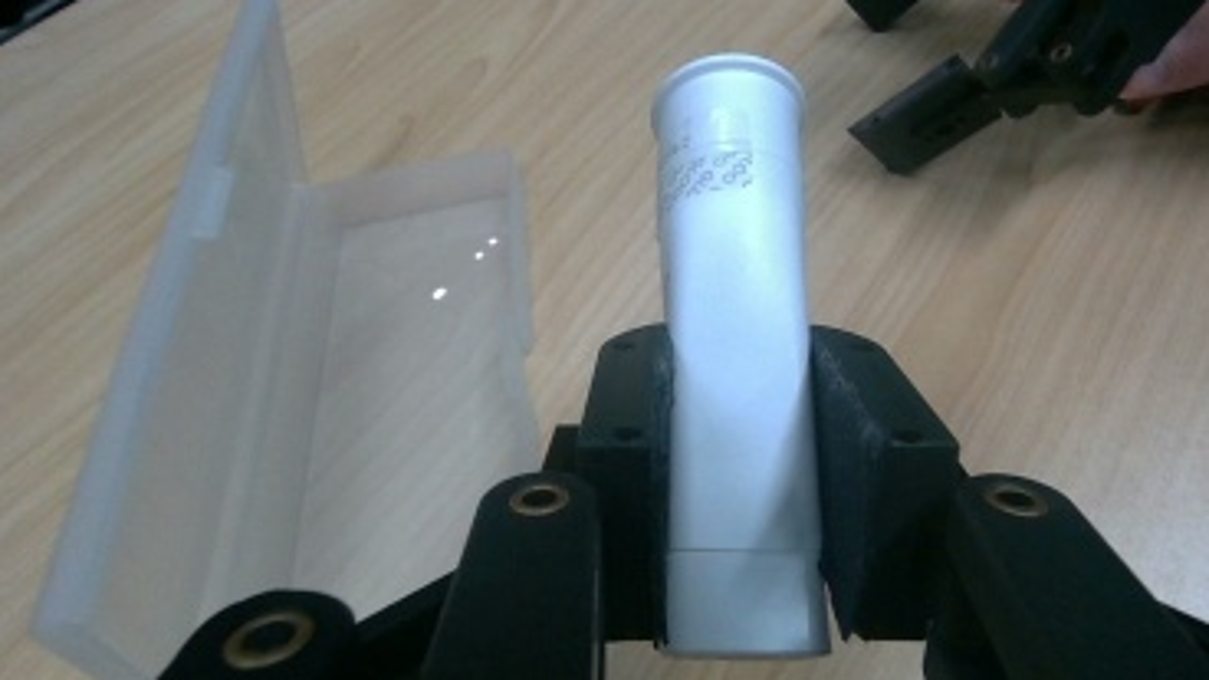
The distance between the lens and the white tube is 100 mm.
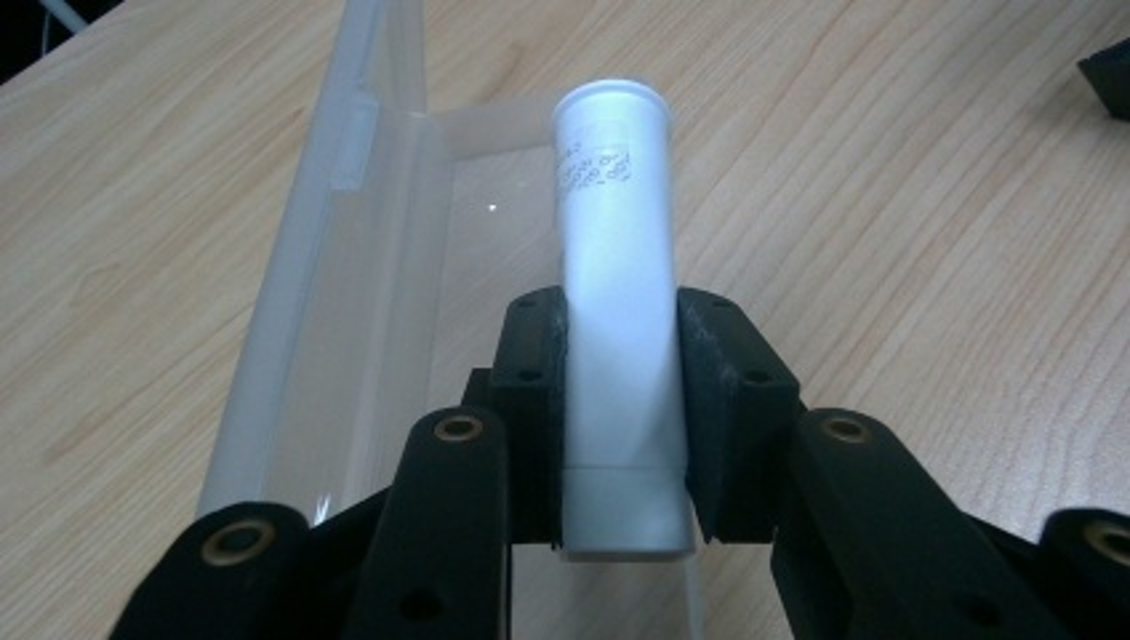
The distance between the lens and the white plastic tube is 102 mm.
